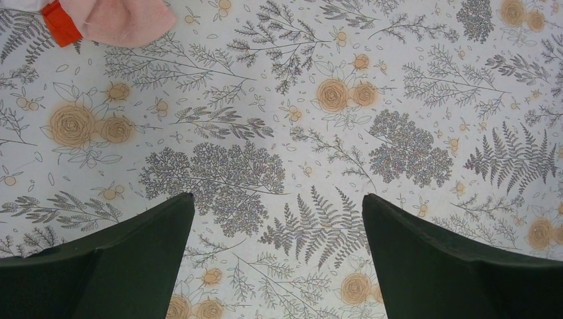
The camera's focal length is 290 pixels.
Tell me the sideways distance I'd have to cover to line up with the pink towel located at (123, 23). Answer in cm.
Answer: left: 15.7 cm
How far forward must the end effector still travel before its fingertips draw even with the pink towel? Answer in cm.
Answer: approx. 20.7 cm
